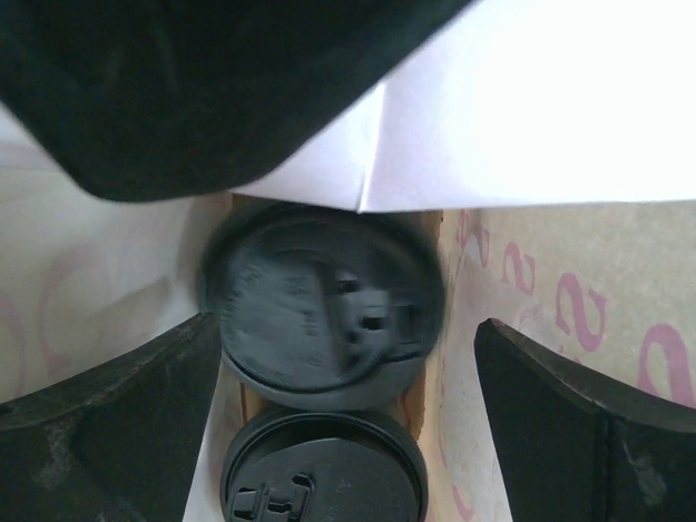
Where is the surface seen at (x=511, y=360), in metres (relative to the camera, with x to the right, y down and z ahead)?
(0.039, 0.024, 0.115)

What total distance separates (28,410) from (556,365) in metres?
0.098

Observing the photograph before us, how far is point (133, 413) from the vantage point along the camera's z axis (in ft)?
0.302

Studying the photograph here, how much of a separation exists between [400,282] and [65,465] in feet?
0.286

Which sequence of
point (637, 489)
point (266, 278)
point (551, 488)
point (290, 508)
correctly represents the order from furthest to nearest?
point (290, 508)
point (266, 278)
point (551, 488)
point (637, 489)

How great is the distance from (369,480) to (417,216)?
0.285 ft

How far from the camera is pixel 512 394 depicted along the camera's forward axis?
0.373 ft

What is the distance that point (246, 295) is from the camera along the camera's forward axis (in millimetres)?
137

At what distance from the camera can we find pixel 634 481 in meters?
0.065

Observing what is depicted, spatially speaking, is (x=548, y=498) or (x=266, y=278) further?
(x=266, y=278)

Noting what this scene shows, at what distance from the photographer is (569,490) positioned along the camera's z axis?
8.5 cm

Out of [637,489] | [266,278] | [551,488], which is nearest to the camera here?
[637,489]

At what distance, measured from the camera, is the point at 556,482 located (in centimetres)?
9.0

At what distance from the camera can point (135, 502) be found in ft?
0.305

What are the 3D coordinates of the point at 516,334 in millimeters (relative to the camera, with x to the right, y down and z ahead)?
(44, 19, 125)

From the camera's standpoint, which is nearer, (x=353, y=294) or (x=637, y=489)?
(x=637, y=489)

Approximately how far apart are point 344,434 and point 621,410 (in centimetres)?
9.3

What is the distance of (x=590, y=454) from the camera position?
0.077 metres

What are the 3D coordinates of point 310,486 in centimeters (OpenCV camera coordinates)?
(-1.2, 7.3, 15.4)

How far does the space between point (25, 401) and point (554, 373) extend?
0.321ft

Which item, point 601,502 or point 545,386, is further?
point 545,386

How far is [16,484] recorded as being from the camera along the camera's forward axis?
6.1 cm

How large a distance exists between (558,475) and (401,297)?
0.196ft
